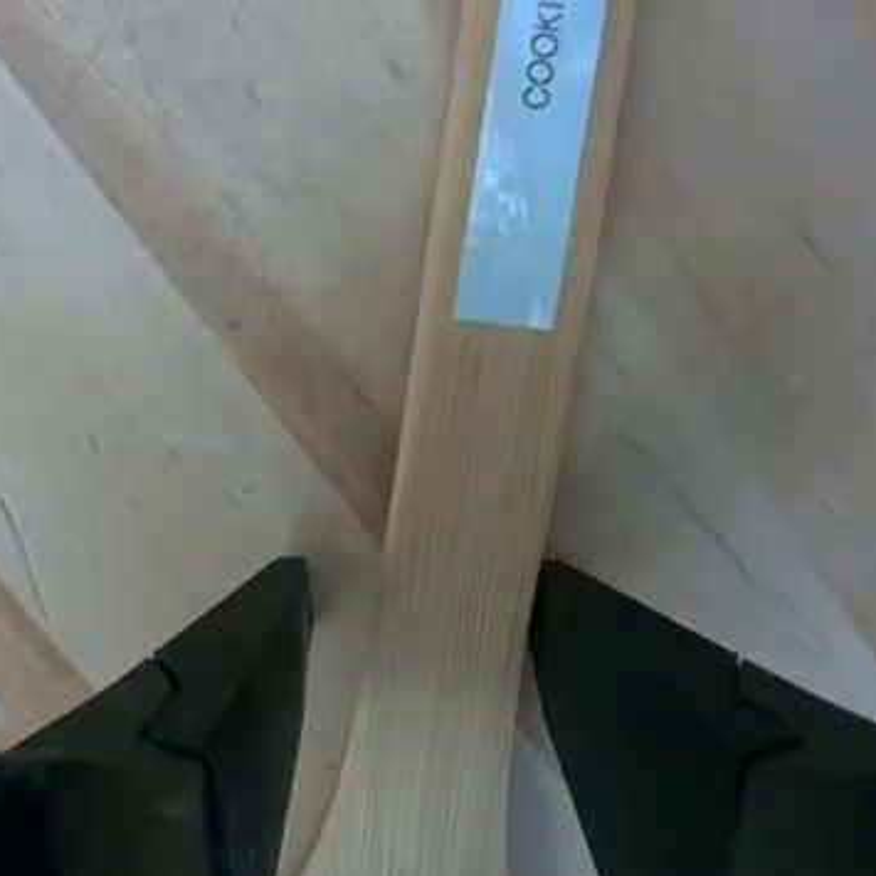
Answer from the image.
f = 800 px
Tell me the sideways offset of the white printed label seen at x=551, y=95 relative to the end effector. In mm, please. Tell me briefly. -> Maybe 14mm right.
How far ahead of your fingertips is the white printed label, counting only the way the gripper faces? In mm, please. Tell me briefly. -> Close to 6mm.
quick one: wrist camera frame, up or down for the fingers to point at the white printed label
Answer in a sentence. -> Camera frame says up.
